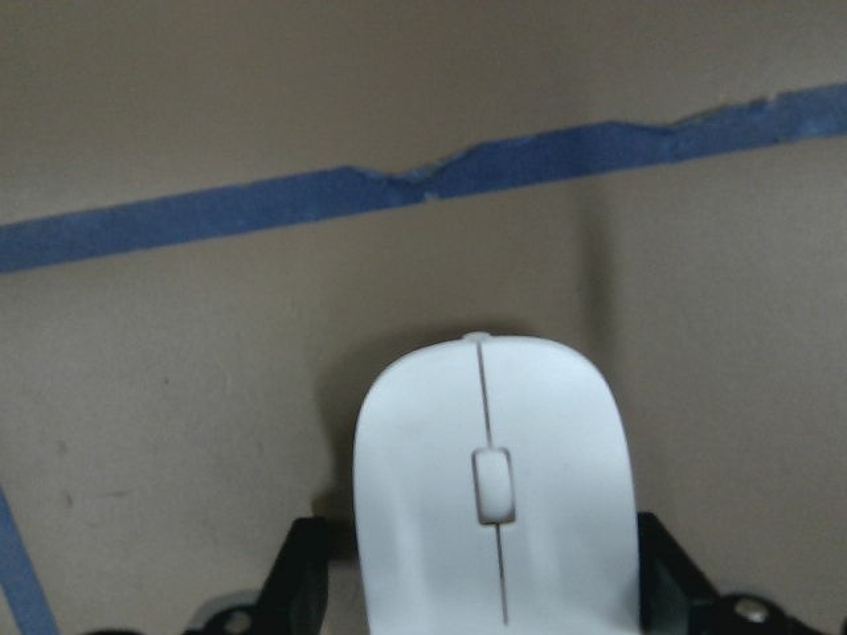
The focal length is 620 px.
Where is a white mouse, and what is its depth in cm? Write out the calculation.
Location: (492, 479)
Opposite edges: (355, 487), (632, 482)
Span in the image = sqrt((632 - 355)**2 + (487 - 482)**2) = 277 px
Real span ~ 5.6 cm
Depth = focal length * real span / span in the image = 620 * 5.6 / 277 = 12.5 cm
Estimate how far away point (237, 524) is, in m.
0.151
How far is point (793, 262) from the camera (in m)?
0.132
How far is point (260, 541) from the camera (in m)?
0.152
